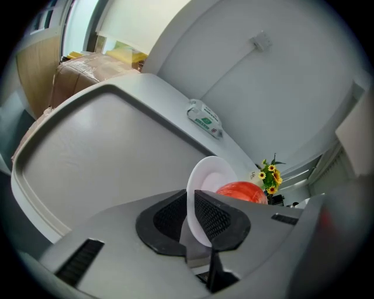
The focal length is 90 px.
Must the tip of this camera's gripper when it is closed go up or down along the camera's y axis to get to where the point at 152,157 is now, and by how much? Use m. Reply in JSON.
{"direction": "up", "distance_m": 0.037}

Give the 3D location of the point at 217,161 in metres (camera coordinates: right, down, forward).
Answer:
(0.050, 0.024, 0.147)

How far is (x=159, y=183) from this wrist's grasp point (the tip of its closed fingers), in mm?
65

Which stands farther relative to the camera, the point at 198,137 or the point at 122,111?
the point at 198,137

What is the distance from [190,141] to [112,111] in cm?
19.1

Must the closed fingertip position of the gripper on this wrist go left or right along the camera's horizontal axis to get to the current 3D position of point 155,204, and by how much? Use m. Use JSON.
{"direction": "left", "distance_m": 0.037}

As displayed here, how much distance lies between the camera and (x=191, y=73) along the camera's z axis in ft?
1.276

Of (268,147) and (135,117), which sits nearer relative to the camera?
(135,117)

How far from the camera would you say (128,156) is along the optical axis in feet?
0.419

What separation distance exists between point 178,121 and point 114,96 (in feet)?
0.637

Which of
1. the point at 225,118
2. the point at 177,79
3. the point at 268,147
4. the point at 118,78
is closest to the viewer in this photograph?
the point at 118,78

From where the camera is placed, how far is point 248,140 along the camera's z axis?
0.704 metres

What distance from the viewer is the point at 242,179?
0.379 metres

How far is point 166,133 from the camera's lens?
199mm

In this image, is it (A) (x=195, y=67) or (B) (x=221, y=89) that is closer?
(A) (x=195, y=67)

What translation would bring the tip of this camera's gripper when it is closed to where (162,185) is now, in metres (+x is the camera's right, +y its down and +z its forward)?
(-0.053, 0.011, 0.031)

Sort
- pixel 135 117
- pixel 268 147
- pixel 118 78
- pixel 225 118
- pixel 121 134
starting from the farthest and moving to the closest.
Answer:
pixel 268 147, pixel 225 118, pixel 118 78, pixel 135 117, pixel 121 134

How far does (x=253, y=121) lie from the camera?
552 millimetres

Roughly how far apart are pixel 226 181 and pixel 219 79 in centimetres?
51.3

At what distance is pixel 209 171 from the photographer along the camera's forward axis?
0.141 metres

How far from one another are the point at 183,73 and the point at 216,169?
50.8 cm

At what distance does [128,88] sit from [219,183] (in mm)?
352

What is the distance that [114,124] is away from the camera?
0.435ft

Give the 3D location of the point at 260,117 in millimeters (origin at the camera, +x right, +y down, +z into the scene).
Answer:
(526, -226, 519)

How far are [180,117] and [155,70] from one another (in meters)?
0.361

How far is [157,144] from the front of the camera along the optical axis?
174 mm

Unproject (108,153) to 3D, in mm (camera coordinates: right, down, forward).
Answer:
(-125, 8, 108)
